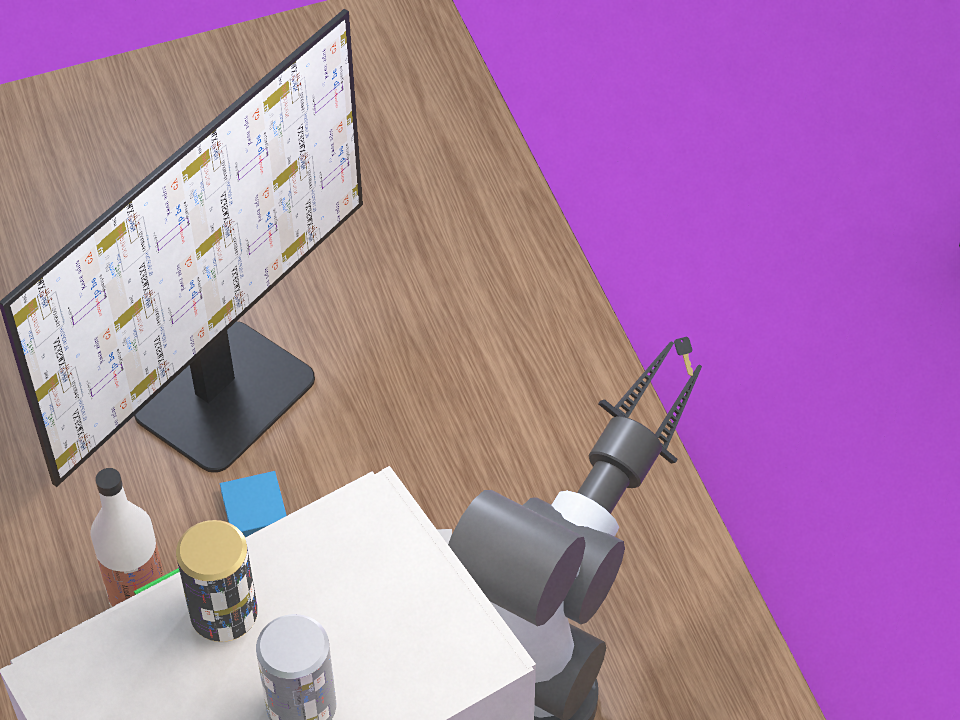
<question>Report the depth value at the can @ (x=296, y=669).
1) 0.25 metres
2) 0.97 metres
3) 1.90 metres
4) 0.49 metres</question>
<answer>3)</answer>
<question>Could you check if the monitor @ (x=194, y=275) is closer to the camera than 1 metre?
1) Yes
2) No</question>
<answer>2)</answer>
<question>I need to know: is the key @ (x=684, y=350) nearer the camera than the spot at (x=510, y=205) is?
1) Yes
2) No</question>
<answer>1)</answer>
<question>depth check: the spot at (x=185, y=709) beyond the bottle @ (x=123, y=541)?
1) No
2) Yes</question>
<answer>1)</answer>
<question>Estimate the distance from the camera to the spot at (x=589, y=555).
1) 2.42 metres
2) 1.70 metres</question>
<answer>1)</answer>
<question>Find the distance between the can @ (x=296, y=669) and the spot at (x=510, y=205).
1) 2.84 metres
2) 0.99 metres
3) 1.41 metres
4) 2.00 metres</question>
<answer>3)</answer>
